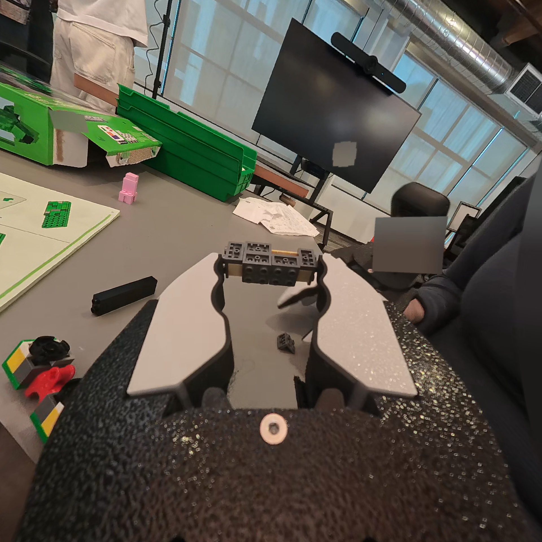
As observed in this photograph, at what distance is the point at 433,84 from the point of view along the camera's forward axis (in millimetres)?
3455

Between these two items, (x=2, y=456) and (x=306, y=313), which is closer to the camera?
(x=2, y=456)

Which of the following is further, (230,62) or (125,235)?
(230,62)

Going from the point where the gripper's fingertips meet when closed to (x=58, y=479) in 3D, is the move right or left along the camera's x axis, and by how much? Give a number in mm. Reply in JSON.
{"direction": "left", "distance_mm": 43}

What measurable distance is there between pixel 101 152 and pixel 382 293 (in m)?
0.508

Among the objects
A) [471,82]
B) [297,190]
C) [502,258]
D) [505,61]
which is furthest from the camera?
[471,82]

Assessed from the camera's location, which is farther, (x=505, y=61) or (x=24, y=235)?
(x=505, y=61)

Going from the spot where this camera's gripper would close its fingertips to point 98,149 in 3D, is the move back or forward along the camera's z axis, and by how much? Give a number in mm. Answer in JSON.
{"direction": "forward", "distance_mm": 247}

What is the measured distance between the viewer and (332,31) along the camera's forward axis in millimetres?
3126

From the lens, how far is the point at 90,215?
263 mm

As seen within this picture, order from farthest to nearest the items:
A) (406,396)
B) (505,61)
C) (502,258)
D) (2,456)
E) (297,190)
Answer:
(505,61) → (297,190) → (502,258) → (2,456) → (406,396)

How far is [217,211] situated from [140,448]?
1.538 ft

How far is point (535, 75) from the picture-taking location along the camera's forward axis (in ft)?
9.058

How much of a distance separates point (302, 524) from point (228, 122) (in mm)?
4307

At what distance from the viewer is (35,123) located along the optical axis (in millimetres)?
290

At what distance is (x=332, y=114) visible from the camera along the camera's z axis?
243.8 centimetres

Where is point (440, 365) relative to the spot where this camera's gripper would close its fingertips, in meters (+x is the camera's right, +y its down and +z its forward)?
(0.050, 0.037, -0.077)

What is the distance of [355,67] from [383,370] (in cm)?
312.0

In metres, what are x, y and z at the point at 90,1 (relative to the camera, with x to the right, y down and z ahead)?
(-0.691, -1.030, 0.869)

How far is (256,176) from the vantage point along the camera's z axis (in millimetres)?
785

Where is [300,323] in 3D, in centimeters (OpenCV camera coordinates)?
(3.5, 6.4, 27.4)

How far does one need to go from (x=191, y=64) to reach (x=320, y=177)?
99.34 inches

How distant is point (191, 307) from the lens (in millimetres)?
87

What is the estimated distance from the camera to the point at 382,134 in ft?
8.449

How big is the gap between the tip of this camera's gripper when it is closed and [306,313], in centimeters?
17.6

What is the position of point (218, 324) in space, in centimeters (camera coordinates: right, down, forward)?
(-1.8, 1.9, 8.0)

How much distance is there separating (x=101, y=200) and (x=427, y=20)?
13.247 ft
